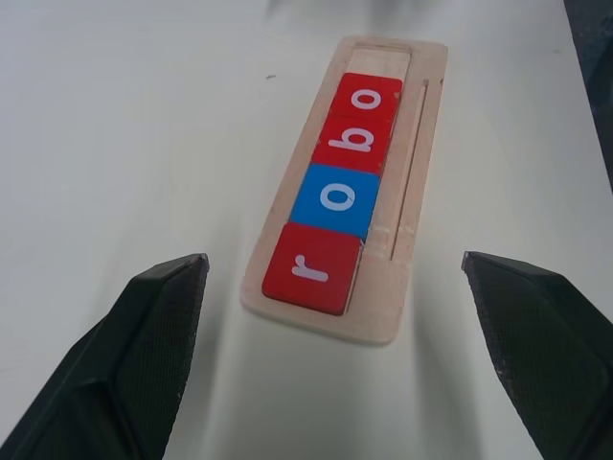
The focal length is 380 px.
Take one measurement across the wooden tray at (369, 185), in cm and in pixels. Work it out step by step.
Physical size ~ 5.8 cm
Edge pixels: (288, 165), (421, 199)
Size in pixels = sqrt((421 - 288)**2 + (199 - 165)**2) = 137 px
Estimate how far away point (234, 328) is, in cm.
13.9
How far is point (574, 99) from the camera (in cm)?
18.8
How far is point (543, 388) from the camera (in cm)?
7.0
